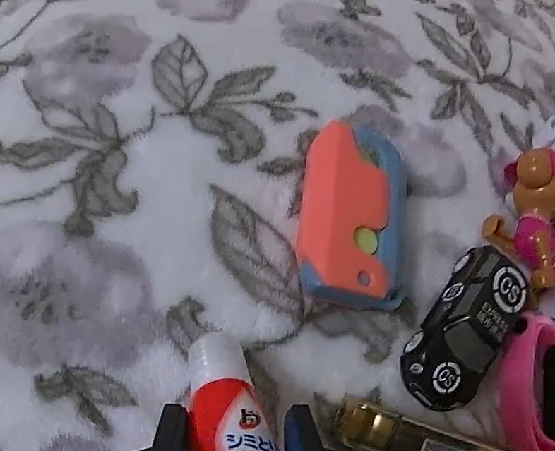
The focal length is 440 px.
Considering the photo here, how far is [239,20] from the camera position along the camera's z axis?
217 millimetres

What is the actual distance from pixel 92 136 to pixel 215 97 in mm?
57

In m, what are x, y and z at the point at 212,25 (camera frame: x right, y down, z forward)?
(-0.031, -0.108, 0.212)

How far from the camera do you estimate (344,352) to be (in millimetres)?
158

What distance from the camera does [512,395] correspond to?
0.150m

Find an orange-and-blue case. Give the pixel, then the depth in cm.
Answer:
(346,224), 15.5 cm

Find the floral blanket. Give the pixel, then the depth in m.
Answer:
[21, 174], 0.159 m

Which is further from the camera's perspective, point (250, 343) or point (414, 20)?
point (414, 20)

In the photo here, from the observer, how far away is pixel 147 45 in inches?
7.82

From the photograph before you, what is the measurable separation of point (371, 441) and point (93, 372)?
0.100 m

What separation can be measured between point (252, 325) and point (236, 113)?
0.094 metres

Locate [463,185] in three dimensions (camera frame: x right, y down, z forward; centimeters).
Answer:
(9.3, -2.3, 20.3)

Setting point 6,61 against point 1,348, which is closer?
point 1,348

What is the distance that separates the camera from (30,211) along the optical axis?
15.3 centimetres

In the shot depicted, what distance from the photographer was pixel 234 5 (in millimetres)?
223

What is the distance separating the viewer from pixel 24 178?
15.9 cm

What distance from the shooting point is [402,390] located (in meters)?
0.157

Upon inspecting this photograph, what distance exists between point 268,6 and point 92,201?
0.150 m

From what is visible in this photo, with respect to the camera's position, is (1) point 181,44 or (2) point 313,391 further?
(1) point 181,44
